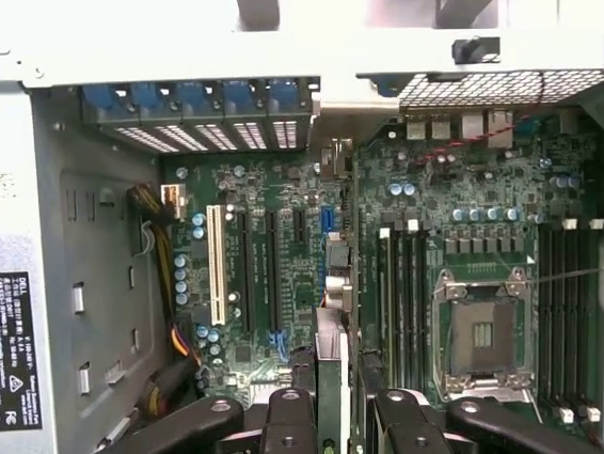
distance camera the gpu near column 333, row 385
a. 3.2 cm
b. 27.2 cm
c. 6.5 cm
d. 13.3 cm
d
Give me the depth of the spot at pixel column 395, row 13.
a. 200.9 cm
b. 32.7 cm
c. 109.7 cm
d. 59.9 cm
b
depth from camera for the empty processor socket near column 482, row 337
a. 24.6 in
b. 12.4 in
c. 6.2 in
b
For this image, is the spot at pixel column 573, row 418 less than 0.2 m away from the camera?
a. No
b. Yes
a
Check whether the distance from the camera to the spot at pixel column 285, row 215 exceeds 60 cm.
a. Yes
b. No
b
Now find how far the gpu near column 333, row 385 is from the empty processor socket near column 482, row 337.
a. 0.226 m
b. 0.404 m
a
